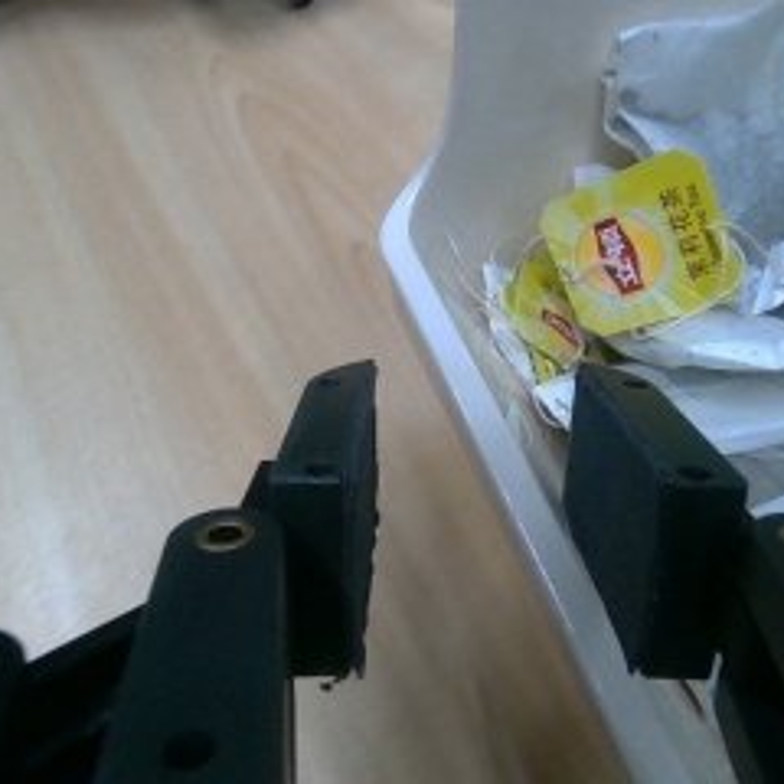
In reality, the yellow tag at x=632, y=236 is 3 centimeters wide.
